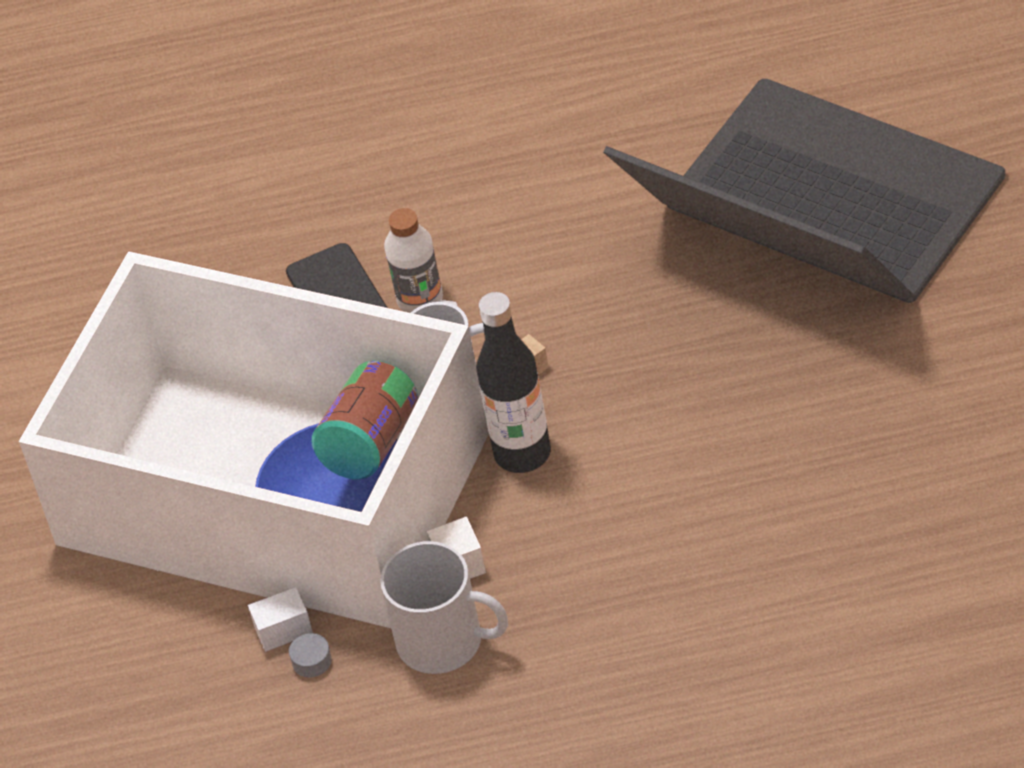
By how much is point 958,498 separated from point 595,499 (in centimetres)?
36.6

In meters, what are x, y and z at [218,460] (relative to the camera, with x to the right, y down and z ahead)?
(-0.305, 0.079, 3.874)

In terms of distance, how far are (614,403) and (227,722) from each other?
534mm

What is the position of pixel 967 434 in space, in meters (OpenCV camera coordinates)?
(0.461, 0.051, 3.780)

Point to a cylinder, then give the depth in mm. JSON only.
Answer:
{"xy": [310, 655], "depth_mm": 3678}

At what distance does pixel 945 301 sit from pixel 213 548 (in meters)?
0.810

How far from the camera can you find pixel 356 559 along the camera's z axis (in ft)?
11.933

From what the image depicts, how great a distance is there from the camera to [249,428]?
153.41 inches

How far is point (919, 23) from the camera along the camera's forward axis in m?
4.159

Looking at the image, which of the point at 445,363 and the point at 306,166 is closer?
the point at 445,363

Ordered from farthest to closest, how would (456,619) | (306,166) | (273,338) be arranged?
(306,166) → (273,338) → (456,619)

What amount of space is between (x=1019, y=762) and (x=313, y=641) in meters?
0.703

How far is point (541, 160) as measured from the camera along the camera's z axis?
4095 millimetres

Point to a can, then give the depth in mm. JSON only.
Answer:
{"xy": [365, 420], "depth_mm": 3723}

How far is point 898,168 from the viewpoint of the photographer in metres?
4.007

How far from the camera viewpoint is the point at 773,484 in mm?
3769

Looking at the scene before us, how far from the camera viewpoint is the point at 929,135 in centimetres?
404.9

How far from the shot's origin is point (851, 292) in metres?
3.919

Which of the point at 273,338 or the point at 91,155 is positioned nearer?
the point at 273,338
